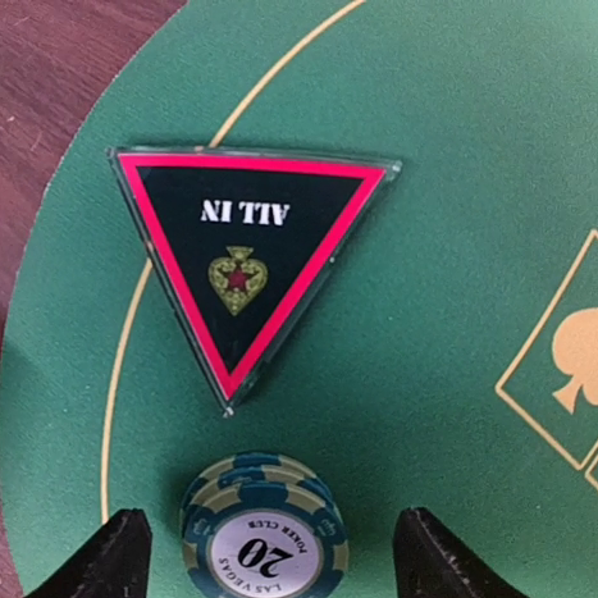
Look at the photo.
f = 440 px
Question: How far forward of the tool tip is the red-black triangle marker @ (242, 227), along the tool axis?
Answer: 28 mm from the fingertips.

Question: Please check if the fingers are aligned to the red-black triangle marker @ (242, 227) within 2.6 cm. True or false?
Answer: false

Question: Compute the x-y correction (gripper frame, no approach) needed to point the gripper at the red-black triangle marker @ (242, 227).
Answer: It's 7 mm left and 65 mm up.

